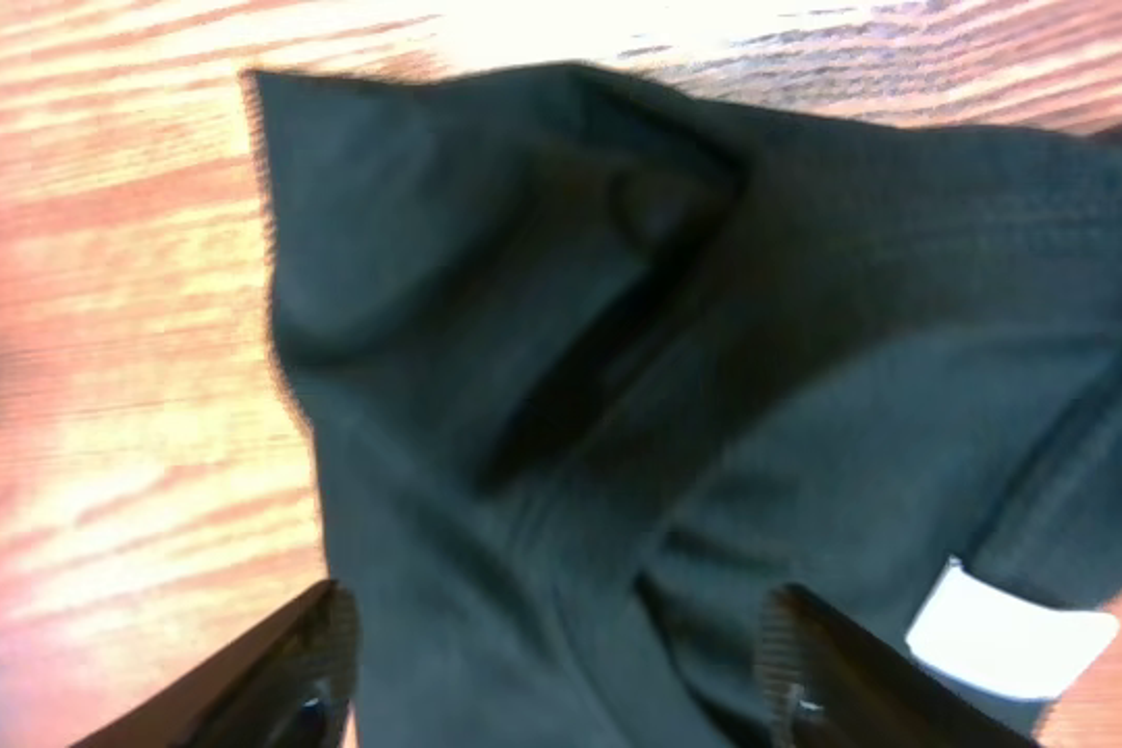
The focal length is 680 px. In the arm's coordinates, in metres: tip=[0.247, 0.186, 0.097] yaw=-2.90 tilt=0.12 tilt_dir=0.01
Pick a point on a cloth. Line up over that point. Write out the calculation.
Cloth: at (717, 352)
Where the gripper would land: (601, 360)
Error right in the picture ~ 0.030 m
Error up in the picture ~ 0.006 m
Picture right, in the arm's axes = (cos(yaw), sin(yaw)) = (cos(-2.90), sin(-2.90)) = (-0.971, -0.239)
Picture up, in the arm's axes = (-sin(yaw), cos(yaw)) = (0.239, -0.971)
Move = error right * picture right + error up * picture up = 0.030 * (-0.971, -0.239) + 0.006 * (0.239, -0.971) = (-0.028, -0.013) m
Target = tip + move = (0.247, 0.186) + (-0.028, -0.013) = (0.219, 0.173) m
Length of the move = sqrt((-0.028)**2 + (-0.013)**2) = 0.031 m
Lined up already (within 0.02 m)? 0.031 >= 0.02, so no
